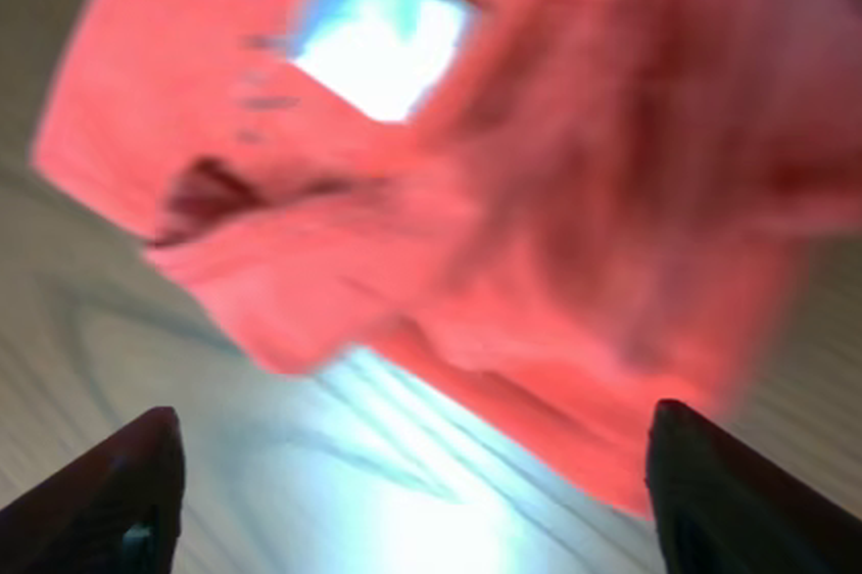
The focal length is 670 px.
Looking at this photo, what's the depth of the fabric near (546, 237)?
17.5cm or so.
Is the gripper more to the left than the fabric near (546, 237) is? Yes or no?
Yes.
